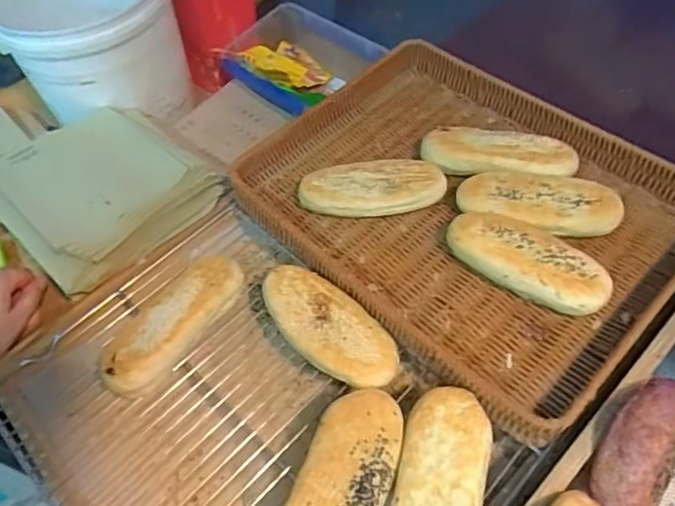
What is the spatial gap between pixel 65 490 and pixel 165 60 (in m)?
0.498

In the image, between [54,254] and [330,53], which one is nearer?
[54,254]

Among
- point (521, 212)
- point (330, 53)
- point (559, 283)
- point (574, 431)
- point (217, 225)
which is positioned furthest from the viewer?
point (330, 53)

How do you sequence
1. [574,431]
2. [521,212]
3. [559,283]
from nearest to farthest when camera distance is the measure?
[574,431], [559,283], [521,212]

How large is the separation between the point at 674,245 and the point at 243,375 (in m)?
0.427

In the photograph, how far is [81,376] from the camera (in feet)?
1.791

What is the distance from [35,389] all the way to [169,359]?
160 mm

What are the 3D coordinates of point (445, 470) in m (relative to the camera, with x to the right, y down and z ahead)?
(0.078, 0.158, 0.401)

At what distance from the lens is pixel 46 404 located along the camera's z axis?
0.538m

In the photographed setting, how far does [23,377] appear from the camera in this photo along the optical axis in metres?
0.533

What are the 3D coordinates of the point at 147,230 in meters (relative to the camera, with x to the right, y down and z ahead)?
(-0.199, -0.024, 0.582)

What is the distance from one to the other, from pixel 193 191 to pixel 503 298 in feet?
1.123

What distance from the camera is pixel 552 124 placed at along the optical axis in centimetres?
60.7

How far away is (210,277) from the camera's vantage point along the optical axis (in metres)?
0.519

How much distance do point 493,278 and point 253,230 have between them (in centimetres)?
26.8

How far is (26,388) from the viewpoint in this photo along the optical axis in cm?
53.3

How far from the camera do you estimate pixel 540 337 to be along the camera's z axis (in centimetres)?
48.7

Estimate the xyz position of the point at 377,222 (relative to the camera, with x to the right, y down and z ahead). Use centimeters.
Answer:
(4.1, -3.2, 57.2)

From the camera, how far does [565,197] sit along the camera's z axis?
524 millimetres

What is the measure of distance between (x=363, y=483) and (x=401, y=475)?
1.13 inches

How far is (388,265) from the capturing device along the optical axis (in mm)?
544

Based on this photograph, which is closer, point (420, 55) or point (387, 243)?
point (387, 243)
